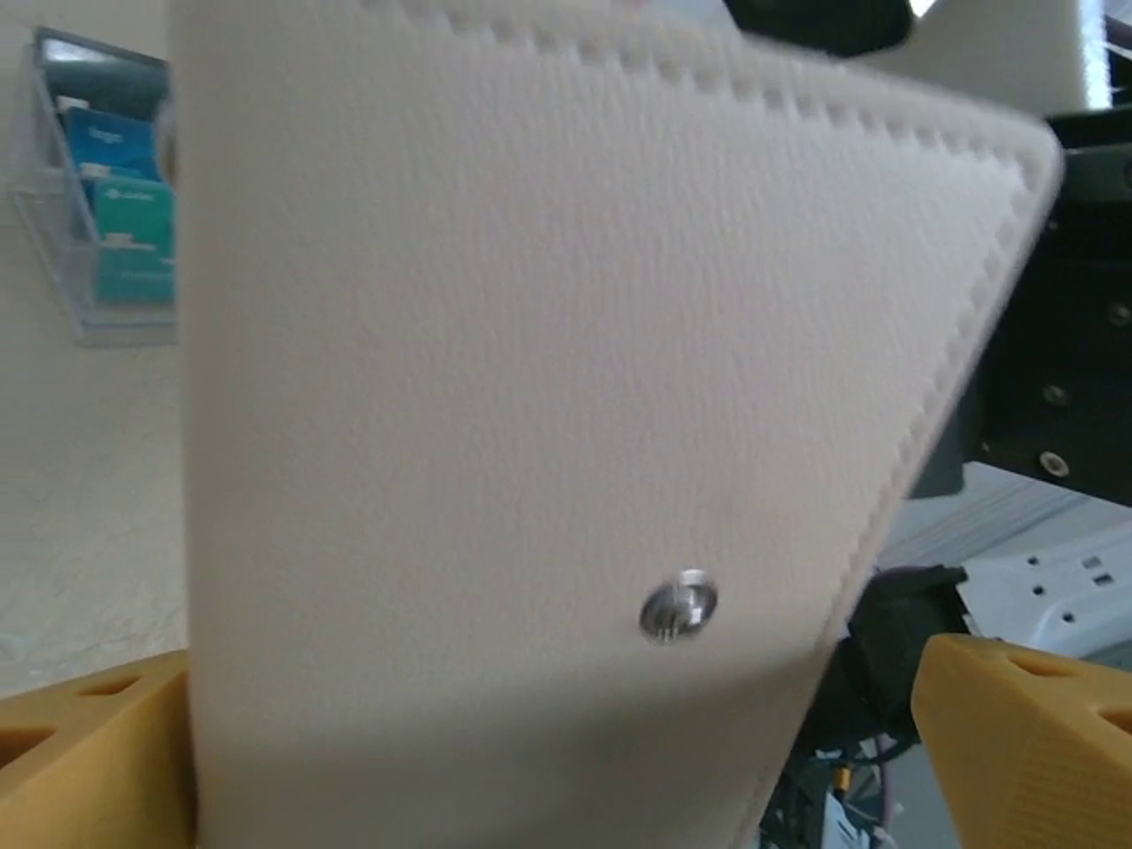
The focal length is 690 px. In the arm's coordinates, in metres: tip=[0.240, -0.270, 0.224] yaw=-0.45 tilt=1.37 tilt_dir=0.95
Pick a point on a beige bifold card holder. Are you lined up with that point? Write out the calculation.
Beige bifold card holder: pixel (588, 313)
Spot straight below the gripper: (564, 671)
Error right in the image ≈ -0.034 m (as if seen from straight overhead; perspective puts the point's pixel right of the landing spot)
Error up in the image ≈ 0.000 m
Image right, in the arm's axes = (cos(yaw), sin(yaw)) = (cos(-0.45), sin(-0.45)) = (0.900, -0.435)
Image up, in the arm's axes = (-sin(yaw), cos(yaw)) = (0.435, 0.900)
Move = error right × image right + error up × image up = -0.034 × (0.900, -0.435) + 0.000 × (0.435, 0.900) = (-0.031, 0.015) m
Goal = tip + move = (0.240, -0.270) + (-0.031, 0.015) = (0.209, -0.255) m
Length of the move = √((-0.031)² + 0.015²) = 0.034 m
Lined up (within 0.02 m)? 0.034 ≥ 0.02, so no
